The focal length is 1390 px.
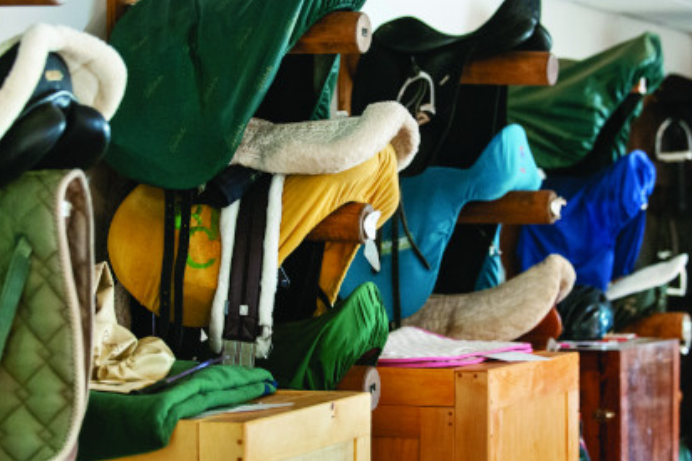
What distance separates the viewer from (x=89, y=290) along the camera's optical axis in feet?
7.25

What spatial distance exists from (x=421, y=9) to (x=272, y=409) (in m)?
2.40

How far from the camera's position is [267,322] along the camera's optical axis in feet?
10.0

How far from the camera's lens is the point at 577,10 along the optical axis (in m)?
5.84

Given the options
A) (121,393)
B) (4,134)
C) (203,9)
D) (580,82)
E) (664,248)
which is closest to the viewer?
(4,134)

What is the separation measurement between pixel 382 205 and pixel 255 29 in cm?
59

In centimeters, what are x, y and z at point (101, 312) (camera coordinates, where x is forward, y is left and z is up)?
(276, 48, -16)

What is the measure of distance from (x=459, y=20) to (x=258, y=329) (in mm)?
2216

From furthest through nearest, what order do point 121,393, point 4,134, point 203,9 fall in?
point 203,9
point 121,393
point 4,134

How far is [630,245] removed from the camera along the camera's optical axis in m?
4.94

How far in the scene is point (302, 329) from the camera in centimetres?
311

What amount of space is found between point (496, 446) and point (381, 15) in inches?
66.2

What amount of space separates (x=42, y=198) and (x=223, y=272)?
96 cm

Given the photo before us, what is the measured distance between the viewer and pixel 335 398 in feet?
9.04

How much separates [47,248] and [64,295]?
0.08 m

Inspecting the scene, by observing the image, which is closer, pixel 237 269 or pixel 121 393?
pixel 121 393

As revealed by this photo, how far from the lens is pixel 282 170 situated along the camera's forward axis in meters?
3.11

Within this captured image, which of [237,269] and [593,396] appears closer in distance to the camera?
[237,269]

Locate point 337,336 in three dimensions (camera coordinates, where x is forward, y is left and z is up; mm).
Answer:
(3038, 18, -231)

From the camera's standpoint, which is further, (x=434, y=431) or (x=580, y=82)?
(x=580, y=82)

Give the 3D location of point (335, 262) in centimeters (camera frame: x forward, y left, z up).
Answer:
(336, 2, -8)

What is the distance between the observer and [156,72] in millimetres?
3058

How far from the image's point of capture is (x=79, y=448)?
2.47 m
